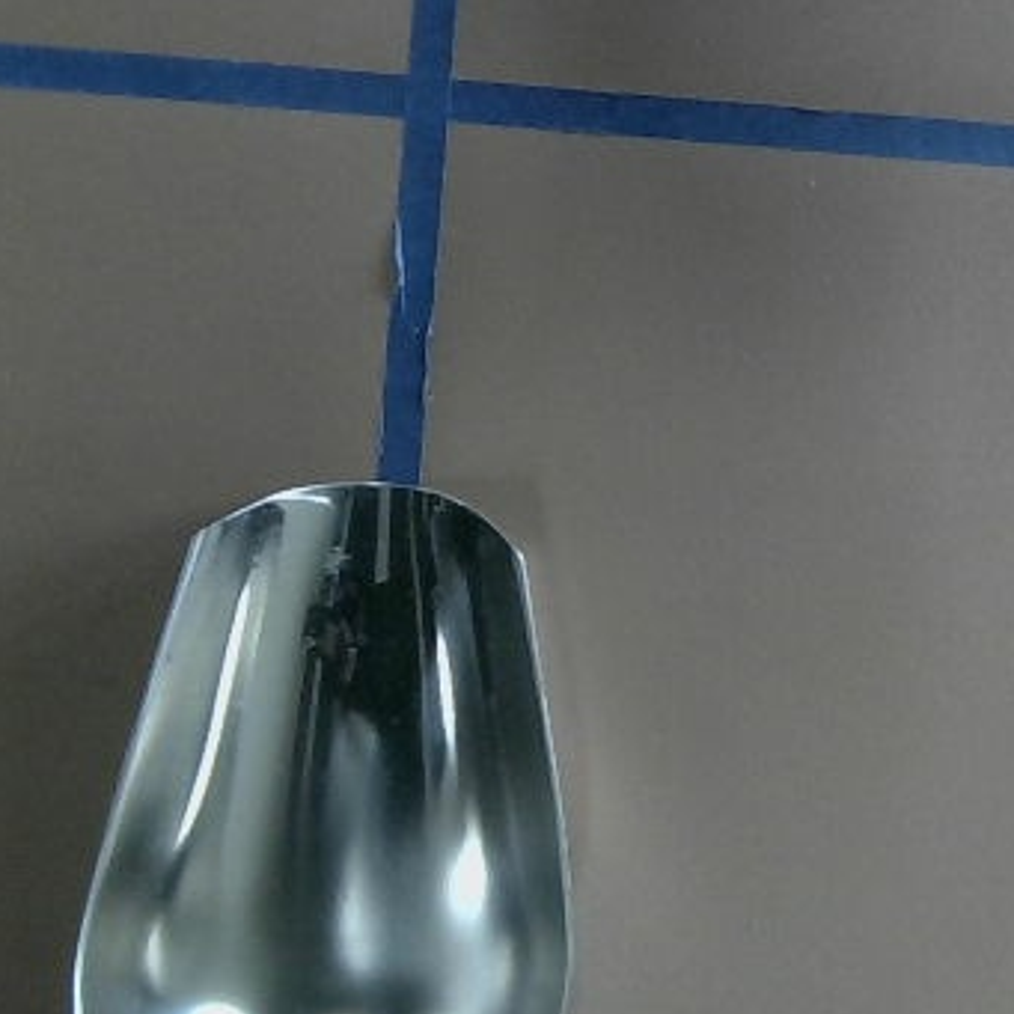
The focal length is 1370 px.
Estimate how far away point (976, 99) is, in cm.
32.7
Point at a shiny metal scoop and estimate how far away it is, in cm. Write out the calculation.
Location: (322, 964)
Edge pixels: (108, 832), (560, 832)
Apparent span = 560 - 108 = 452 px
Actual span ≈ 9.3 cm
Depth = focal length * actual span / apparent span = 1370 * 9.3 / 452 = 28.2 cm
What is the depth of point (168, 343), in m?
0.314
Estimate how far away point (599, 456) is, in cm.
32.0
